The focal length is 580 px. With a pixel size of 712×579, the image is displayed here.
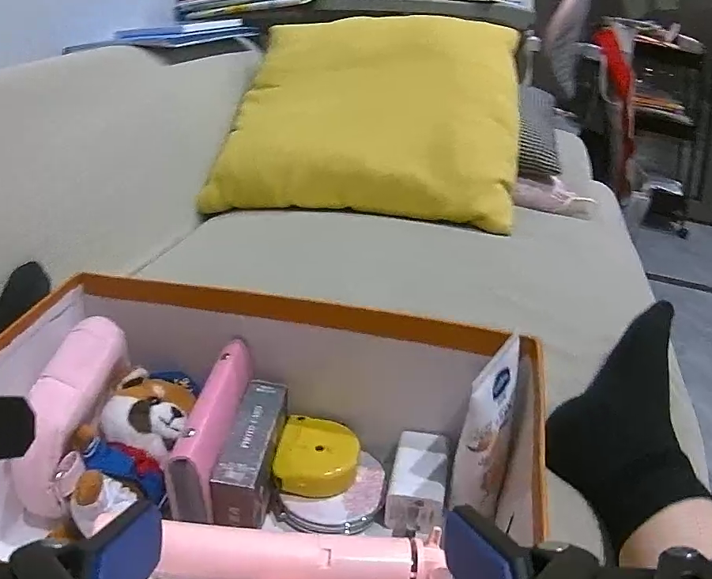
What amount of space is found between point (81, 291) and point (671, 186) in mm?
2215

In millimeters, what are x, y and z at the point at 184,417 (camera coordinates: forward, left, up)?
(335, 101, -74)

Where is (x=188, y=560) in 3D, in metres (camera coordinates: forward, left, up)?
(0.253, 0.079, -0.128)

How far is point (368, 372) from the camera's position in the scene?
0.345 m

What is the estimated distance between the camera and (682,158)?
6.941 ft

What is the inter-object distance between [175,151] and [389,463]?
0.604 meters

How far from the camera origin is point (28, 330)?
1.032 ft

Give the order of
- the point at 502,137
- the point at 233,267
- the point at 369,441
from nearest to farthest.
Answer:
the point at 369,441
the point at 233,267
the point at 502,137

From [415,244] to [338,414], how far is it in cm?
38.3

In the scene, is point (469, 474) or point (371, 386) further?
point (371, 386)

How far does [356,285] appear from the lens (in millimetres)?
621

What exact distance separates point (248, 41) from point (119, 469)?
1020mm

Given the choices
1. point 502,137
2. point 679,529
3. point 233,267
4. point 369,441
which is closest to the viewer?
point 679,529

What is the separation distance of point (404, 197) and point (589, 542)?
519 mm

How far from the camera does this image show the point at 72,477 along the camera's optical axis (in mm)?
282

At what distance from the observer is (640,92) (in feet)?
6.414

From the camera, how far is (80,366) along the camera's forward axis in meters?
0.319

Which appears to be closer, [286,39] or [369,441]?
[369,441]

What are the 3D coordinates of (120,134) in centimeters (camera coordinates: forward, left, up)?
(70.9, 29.8, 20.9)

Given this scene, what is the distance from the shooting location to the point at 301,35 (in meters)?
0.974

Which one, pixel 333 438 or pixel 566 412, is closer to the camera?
pixel 333 438

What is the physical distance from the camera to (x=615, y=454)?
370 millimetres

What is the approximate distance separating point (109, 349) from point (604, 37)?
1660 millimetres
